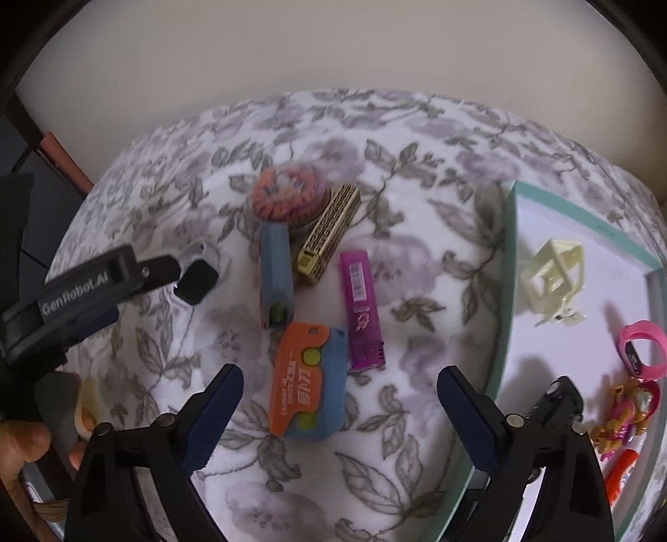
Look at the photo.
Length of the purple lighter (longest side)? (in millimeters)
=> 81 mm
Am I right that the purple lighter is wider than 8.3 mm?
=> yes
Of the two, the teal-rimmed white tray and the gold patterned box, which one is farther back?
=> the gold patterned box
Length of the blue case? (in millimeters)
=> 69 mm
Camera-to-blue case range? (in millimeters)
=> 144 mm
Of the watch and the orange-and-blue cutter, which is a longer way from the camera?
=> the watch
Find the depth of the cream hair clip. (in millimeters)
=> 140 mm
